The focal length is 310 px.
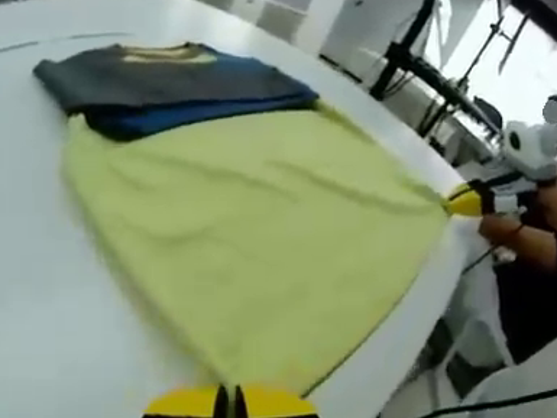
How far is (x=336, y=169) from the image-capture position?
0.29 metres

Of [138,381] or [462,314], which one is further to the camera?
[462,314]

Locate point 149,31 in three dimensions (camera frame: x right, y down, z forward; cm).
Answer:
(-20.6, -32.4, 44.2)

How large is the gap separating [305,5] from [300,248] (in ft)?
13.83

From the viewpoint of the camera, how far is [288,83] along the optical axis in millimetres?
397

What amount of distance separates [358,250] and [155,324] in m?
0.15

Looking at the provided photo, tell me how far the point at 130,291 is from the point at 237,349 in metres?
0.06

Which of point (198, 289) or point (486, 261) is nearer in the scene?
point (198, 289)

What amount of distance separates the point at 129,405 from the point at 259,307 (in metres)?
0.08

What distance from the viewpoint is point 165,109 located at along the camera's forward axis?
25.5cm

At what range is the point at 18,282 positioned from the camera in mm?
109

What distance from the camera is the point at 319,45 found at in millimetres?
4075

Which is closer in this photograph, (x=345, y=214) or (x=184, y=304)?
(x=184, y=304)

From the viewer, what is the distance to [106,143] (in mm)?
198

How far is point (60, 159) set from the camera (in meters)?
0.17

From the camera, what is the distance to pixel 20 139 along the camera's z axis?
169 mm

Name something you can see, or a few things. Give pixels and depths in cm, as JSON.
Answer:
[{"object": "yellow garment", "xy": [246, 226], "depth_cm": 19.4}]

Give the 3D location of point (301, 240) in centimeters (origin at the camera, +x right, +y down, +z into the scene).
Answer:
(1.6, 2.1, 20.6)
